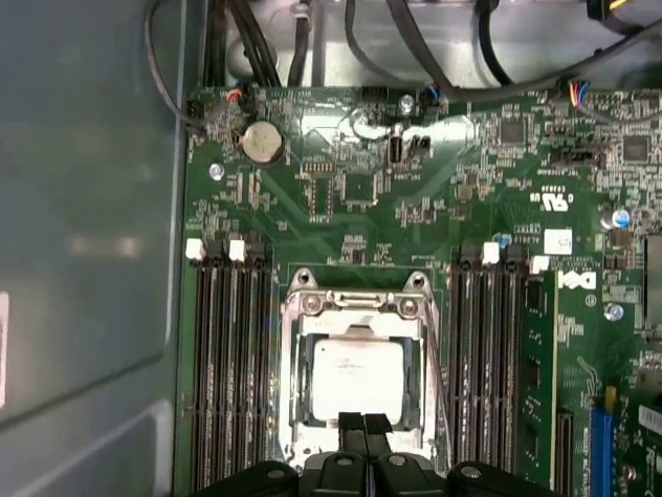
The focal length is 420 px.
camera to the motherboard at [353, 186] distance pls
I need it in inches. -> Close to 8.1 in.
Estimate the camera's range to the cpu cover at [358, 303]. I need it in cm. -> It's 19.7 cm away.
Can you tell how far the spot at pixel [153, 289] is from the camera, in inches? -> Roughly 7.4 in.
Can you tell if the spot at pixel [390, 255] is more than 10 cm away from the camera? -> Yes
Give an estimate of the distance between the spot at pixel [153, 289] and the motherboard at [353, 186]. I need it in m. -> Approximately 0.106 m.
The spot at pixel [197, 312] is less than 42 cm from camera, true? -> Yes
